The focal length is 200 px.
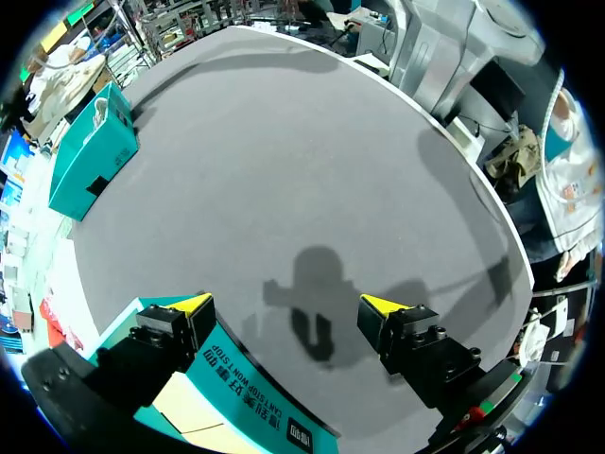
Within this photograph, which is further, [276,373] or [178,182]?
[178,182]

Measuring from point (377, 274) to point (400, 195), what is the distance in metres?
0.144

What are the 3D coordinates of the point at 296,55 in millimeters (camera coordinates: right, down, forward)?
(1, -521, 445)

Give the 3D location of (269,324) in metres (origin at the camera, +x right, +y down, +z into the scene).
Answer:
(-0.038, 0.144, 0.267)

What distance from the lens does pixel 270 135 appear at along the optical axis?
0.352 m

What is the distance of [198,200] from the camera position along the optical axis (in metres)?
0.321

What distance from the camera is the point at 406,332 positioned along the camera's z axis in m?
0.063

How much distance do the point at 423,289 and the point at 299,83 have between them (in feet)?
1.675

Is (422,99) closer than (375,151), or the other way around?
(375,151)

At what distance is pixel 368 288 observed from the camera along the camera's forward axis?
0.277m

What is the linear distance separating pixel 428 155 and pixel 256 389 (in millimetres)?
515

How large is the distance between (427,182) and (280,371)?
1.380 ft

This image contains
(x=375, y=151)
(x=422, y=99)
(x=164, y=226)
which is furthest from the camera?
(x=422, y=99)

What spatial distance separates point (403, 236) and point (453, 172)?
21.9cm

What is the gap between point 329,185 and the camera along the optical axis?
321mm

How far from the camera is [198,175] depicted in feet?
1.099

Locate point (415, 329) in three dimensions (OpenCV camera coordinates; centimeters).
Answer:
(4.9, 4.2, 6.3)

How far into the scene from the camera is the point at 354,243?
29.5 cm

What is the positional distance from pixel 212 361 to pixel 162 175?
0.359 metres

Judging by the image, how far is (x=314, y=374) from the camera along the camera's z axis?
24.4 centimetres

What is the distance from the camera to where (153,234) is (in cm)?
30.9

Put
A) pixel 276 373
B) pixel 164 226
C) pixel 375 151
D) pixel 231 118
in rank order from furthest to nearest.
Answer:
pixel 231 118 → pixel 375 151 → pixel 164 226 → pixel 276 373

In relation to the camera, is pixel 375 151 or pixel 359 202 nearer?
pixel 359 202
